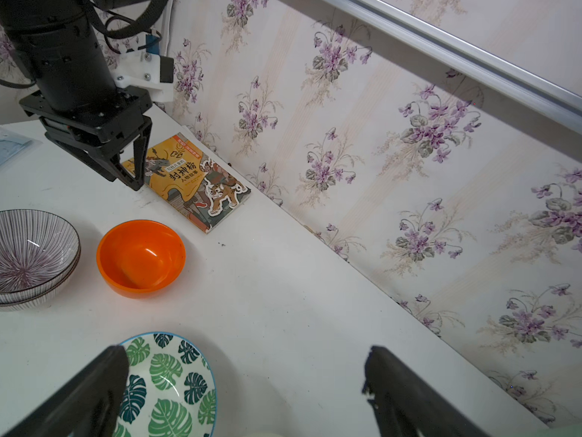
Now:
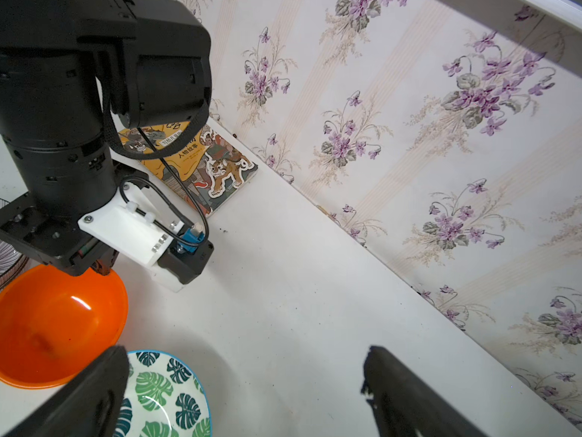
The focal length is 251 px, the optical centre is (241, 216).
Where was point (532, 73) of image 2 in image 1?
[464, 115]
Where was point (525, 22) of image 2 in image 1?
[454, 79]
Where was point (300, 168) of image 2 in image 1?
[288, 192]
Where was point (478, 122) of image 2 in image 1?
[430, 153]
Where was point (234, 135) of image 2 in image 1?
[229, 164]
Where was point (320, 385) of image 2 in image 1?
[310, 378]
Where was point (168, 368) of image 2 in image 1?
[180, 350]
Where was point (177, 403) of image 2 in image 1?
[186, 382]
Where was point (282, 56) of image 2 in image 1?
[270, 98]
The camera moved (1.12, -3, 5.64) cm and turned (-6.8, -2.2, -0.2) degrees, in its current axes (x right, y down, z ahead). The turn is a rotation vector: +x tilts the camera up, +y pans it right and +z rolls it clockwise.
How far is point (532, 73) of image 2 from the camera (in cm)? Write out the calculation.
In image 1: (464, 115)
Lens distortion: small, but non-square pixels can throw off triangulation
Depth by eye ≈ 31.5 cm
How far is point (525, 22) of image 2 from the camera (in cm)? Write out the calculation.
In image 1: (454, 79)
Lens distortion: small, but non-square pixels can throw off triangulation
Depth by eye ≈ 30.2 cm
